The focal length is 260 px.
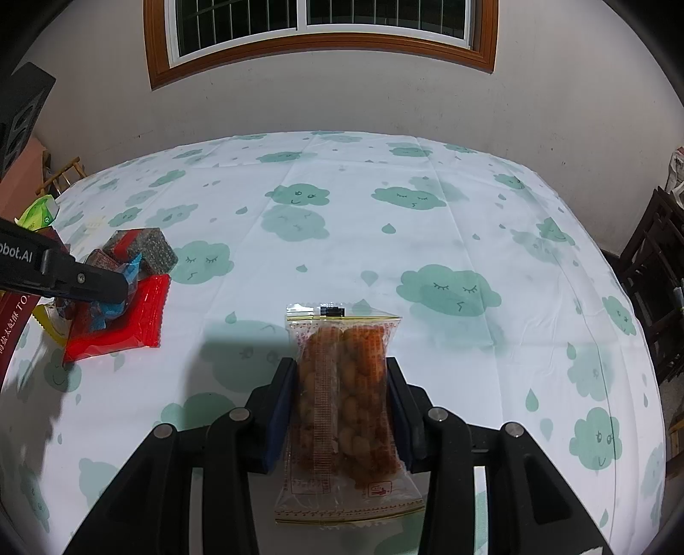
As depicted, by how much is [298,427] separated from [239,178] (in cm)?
29.0

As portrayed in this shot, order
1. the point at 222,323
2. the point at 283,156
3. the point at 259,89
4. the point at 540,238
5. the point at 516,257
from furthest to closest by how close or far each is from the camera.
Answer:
1. the point at 259,89
2. the point at 283,156
3. the point at 540,238
4. the point at 516,257
5. the point at 222,323

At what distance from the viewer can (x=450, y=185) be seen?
0.267m

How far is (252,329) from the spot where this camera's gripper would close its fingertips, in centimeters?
5.5

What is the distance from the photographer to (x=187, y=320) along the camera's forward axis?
0.487ft

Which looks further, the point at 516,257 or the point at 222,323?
the point at 516,257

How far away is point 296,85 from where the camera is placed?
31.45 inches

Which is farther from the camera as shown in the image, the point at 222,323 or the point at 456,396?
the point at 222,323

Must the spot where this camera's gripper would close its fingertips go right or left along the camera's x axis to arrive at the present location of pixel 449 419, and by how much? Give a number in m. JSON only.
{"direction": "right", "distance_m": 0.035}

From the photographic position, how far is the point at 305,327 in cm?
12.5

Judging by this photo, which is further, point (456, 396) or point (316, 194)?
point (316, 194)

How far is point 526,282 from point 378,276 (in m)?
0.123

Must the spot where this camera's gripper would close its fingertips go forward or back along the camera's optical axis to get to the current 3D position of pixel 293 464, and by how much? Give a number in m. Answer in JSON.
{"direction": "back", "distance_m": 0.048}

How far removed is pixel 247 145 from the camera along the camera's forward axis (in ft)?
1.217

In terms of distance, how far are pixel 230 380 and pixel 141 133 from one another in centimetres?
159.5

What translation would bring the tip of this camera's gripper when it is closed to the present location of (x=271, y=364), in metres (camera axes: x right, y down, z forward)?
(-0.036, 0.000, 0.003)

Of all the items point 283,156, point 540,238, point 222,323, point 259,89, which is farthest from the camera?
point 259,89

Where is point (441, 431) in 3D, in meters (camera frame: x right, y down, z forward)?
(0.031, 0.041, 0.066)

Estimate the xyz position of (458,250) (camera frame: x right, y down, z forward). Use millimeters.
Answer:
(96, -35, 190)

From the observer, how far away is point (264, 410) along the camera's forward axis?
0.078 meters

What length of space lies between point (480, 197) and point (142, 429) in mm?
363

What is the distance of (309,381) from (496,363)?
106mm

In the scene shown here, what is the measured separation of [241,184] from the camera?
267 millimetres

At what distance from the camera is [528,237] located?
209 millimetres

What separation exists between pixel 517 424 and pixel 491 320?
9.7cm

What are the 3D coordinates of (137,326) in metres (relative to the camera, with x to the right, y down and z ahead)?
(-0.126, 0.020, 0.129)

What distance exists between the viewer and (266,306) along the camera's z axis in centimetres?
15.6
